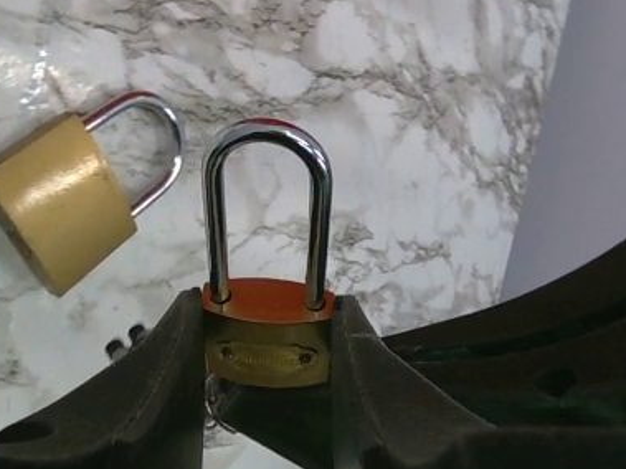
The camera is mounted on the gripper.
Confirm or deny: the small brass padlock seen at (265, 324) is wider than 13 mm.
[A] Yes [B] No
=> A
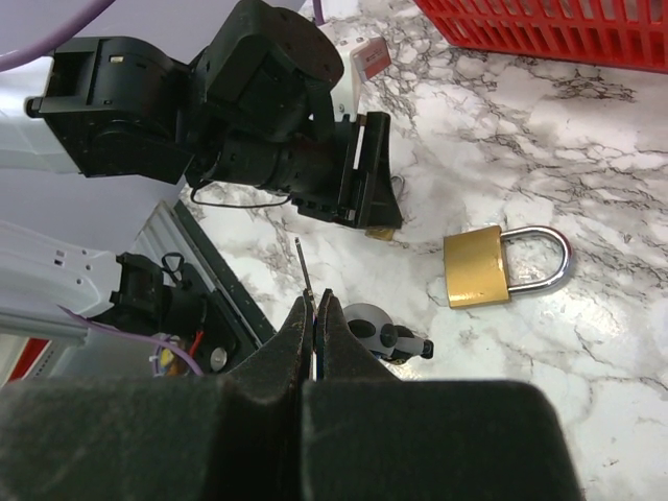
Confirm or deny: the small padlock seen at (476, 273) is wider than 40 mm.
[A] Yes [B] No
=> A
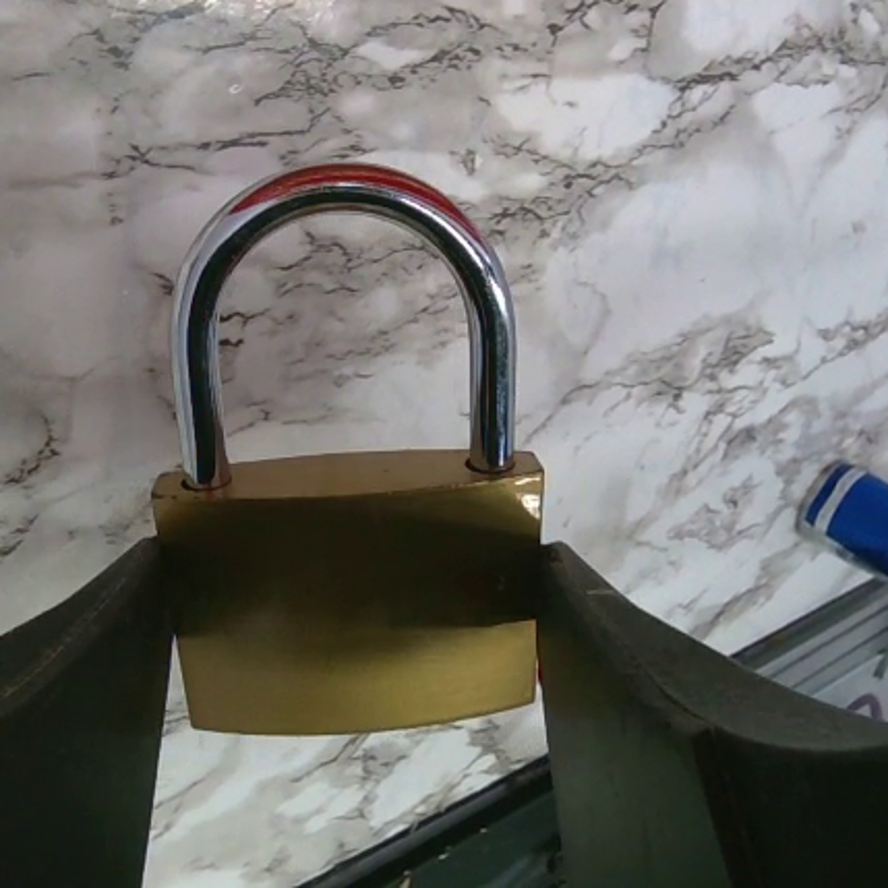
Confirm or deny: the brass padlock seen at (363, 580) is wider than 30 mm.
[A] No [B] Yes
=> B
